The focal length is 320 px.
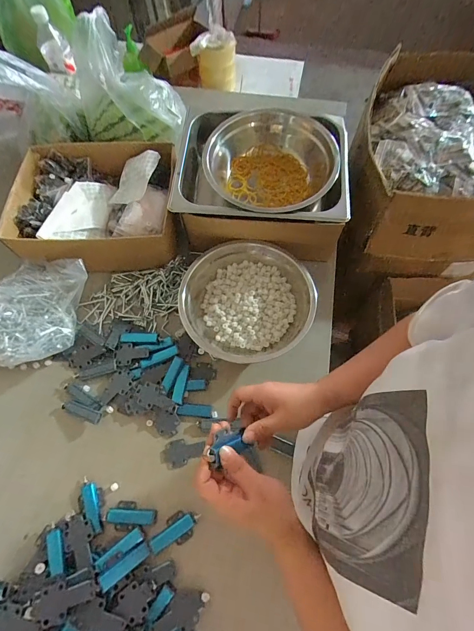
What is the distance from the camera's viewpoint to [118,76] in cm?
64.4

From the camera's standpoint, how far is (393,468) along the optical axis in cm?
27.3

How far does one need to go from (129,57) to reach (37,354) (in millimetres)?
1044

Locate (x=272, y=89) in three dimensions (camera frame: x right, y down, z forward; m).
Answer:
(0.121, -0.774, 1.087)

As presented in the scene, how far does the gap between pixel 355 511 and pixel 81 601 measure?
1.380 ft

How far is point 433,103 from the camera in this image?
27.26 inches

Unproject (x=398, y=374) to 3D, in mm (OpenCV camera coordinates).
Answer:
(155, 57, 305)

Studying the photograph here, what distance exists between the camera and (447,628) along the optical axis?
0.19 m

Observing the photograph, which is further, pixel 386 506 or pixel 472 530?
pixel 386 506

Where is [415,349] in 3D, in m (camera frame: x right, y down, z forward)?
(0.174, 0.033, 0.309)

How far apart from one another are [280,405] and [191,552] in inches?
12.02

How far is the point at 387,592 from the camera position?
22.7 cm

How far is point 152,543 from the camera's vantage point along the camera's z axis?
502mm

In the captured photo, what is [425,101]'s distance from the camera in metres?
0.70

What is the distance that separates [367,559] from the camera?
0.819 feet

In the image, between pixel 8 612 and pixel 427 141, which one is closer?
pixel 8 612

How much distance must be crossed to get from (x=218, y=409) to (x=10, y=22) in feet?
4.30

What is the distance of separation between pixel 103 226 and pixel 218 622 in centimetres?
72.1

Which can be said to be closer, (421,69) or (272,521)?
(272,521)

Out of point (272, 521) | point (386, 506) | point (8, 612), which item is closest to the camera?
point (386, 506)

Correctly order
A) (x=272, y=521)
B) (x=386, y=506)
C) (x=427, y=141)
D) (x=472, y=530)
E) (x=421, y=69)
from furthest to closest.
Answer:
(x=421, y=69), (x=427, y=141), (x=272, y=521), (x=386, y=506), (x=472, y=530)

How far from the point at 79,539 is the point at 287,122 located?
2.694 ft

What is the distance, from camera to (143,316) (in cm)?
65.5
